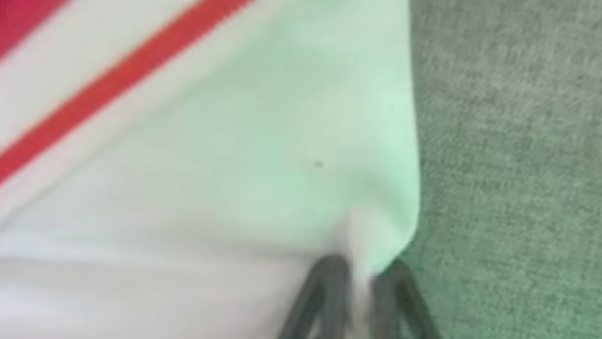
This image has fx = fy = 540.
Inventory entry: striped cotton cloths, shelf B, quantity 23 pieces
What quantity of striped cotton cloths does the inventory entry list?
The entry lists 23 pieces.
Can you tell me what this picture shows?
A dark two-fingered gripper is at a corner of a pale cloth with red stripes, which lies on a greenish-grey woven surface.
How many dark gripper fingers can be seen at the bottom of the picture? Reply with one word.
Two
Guess how far the spot at column 546, row 44 is from the lens. Give it in m. Number only.
0.104
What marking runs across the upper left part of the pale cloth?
Diagonal red stripes
